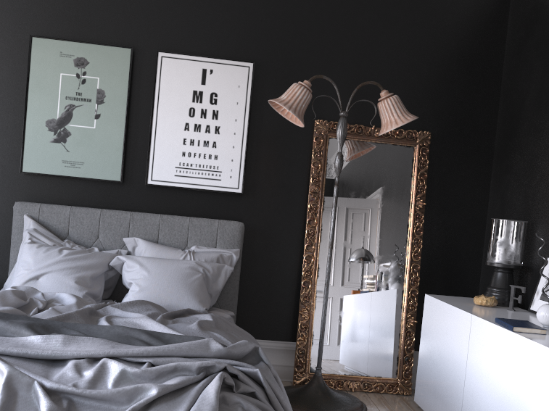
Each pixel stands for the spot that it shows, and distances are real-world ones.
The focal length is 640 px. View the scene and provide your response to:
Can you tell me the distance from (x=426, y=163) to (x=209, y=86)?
1.89m

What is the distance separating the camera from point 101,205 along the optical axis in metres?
5.21

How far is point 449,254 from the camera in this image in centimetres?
546

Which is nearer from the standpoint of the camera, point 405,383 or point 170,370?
point 170,370

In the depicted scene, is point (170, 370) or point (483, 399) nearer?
point (170, 370)

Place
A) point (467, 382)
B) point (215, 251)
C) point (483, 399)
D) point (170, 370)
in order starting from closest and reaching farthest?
point (170, 370)
point (483, 399)
point (467, 382)
point (215, 251)

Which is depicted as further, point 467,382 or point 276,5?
point 276,5

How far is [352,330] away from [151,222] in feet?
6.05

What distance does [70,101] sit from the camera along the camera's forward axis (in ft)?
16.9

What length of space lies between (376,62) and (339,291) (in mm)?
1921

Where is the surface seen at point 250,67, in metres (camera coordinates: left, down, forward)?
(0.19, -1.11, 5.26)

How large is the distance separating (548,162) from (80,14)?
374 cm

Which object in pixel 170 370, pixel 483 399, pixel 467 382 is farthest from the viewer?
pixel 467 382

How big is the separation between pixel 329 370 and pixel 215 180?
5.92 ft

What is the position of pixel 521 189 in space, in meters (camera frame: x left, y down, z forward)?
(-1.90, -0.12, 4.91)

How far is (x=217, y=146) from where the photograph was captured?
5243mm

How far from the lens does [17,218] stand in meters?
5.01

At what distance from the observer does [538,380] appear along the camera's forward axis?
3094 millimetres

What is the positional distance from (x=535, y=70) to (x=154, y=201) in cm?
314

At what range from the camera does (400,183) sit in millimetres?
5360

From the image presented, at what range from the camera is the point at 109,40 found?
206 inches

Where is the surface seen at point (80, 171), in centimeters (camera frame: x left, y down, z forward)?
(154, -27, 515)

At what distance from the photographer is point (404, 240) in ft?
17.5
